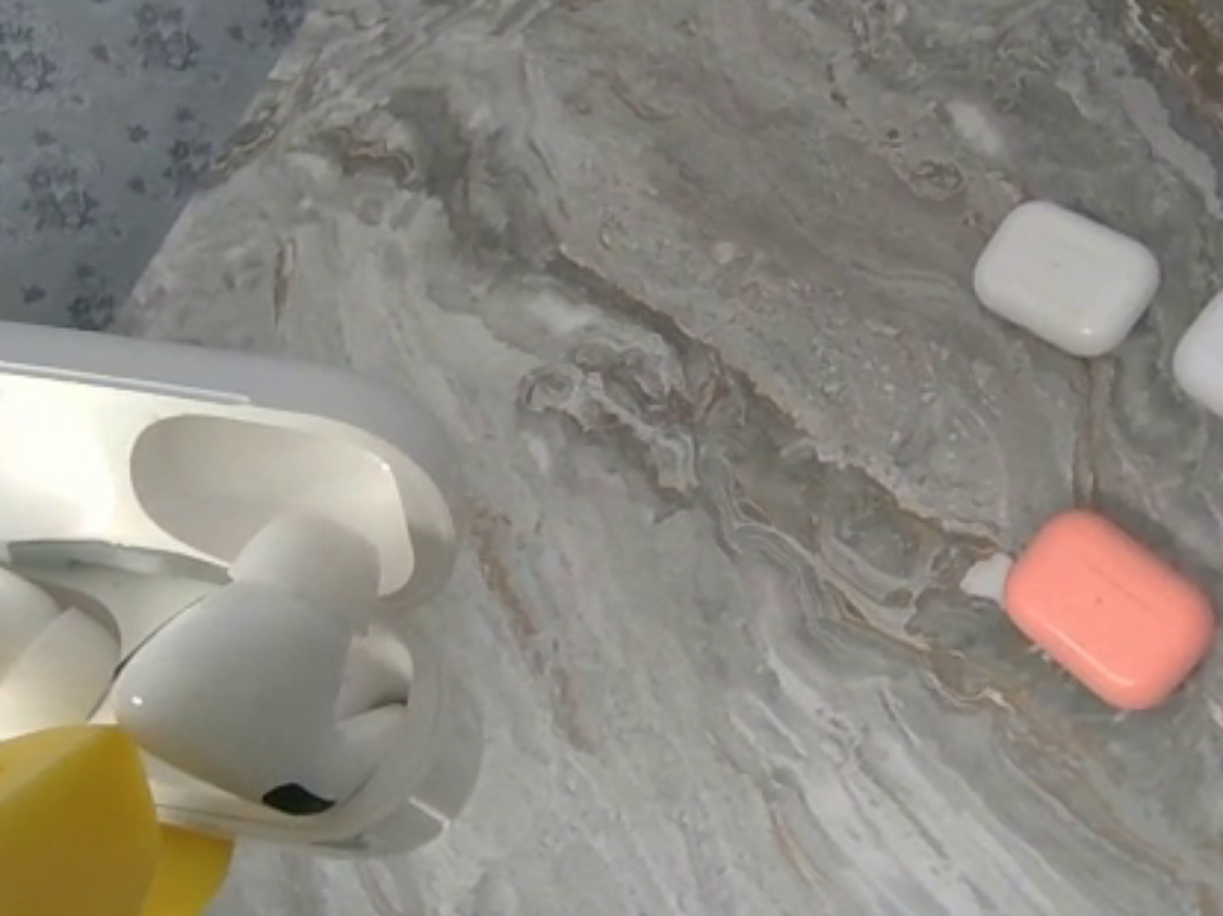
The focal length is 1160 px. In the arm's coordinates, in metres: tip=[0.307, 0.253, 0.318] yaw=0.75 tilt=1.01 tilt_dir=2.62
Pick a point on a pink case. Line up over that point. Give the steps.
Pink case: pixel (1112, 607)
Going straight down, the gripper lands at: (1161, 881)
Gap right in the image ≈ 0.002 m
Gap up in the image ≈ 0.075 m
Image right, in the arm's axes = (cos(yaw), sin(yaw)) = (cos(0.75), sin(0.75)) = (0.732, 0.682)
Image up, in the arm's axes = (-sin(yaw), cos(yaw)) = (-0.682, 0.732)
Move = gap right × image right + gap up × image up = 0.002 × (0.732, 0.682) + 0.075 × (-0.682, 0.732) = (-0.050, 0.056) m
Goal = tip + move = (0.307, 0.253) + (-0.050, 0.056) = (0.257, 0.309) m
Length of the move = √((-0.050)² + 0.056²) = 0.075 m
Lined up before moving (within 0.02 m)? 0.075 ≥ 0.02, so no
